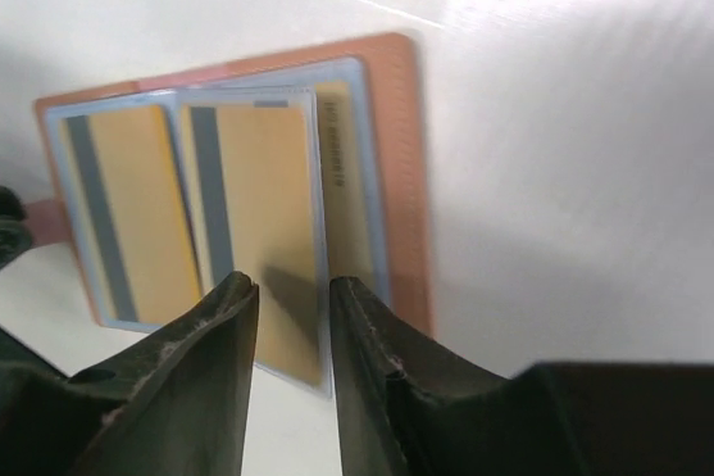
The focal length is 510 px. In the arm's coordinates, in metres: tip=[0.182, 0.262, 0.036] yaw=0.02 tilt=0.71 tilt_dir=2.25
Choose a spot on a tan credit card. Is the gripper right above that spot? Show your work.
Tan credit card: pixel (254, 200)
Where the gripper would land: (306, 273)
Offset right in the image ≈ -0.018 m
Offset up in the image ≈ 0.021 m
Image right, in the arm's axes = (cos(yaw), sin(yaw)) = (cos(0.02), sin(0.02)) = (1.000, 0.020)
Image up, in the arm's axes = (-sin(yaw), cos(yaw)) = (-0.020, 1.000)
Move = offset right × image right + offset up × image up = -0.018 × (1.000, 0.020) + 0.021 × (-0.020, 1.000) = (-0.018, 0.021) m
New position = tip + move = (0.182, 0.262) + (-0.018, 0.021) = (0.164, 0.283) m
Distance to move = √((-0.018)² + 0.021²) = 0.028 m
Lined up (within 0.02 m)? 0.028 ≥ 0.02, so no
